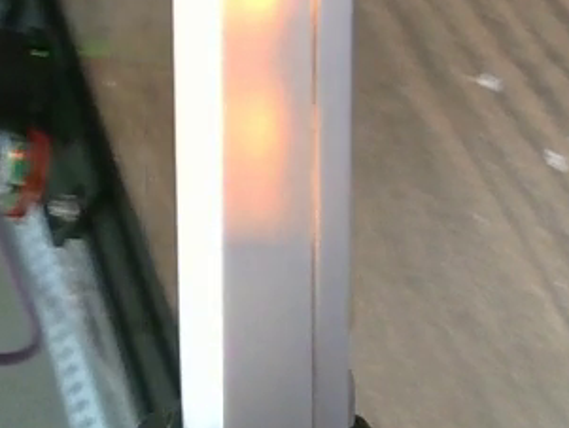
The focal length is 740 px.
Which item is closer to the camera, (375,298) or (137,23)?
(375,298)

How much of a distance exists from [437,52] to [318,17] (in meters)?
0.189

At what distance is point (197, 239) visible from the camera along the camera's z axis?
0.225 feet

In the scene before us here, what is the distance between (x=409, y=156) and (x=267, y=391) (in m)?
0.194

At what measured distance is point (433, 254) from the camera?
24.7 centimetres

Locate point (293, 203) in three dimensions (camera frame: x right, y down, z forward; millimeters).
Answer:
(1, -1, 66)

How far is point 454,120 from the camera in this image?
23.9 cm

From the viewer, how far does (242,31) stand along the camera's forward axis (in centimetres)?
6.3

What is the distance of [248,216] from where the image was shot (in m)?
0.065

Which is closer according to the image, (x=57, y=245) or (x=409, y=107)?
(x=409, y=107)

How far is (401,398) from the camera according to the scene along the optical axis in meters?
0.258

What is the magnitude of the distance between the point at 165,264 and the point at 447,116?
6.92 inches

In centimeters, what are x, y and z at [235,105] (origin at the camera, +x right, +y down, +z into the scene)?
(-0.4, -0.9, 6.4)

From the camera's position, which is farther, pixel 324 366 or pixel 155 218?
pixel 155 218

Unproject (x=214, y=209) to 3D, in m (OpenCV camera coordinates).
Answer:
(-0.006, 0.000, 0.065)

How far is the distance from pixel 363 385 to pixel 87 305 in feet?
0.675

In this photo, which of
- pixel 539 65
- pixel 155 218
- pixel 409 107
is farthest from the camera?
pixel 155 218

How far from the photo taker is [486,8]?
22.9 centimetres

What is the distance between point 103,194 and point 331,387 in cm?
35.1

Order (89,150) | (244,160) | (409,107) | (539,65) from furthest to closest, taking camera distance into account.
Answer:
(89,150) > (409,107) > (539,65) > (244,160)

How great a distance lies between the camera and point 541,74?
217 millimetres

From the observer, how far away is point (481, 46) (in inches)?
9.11
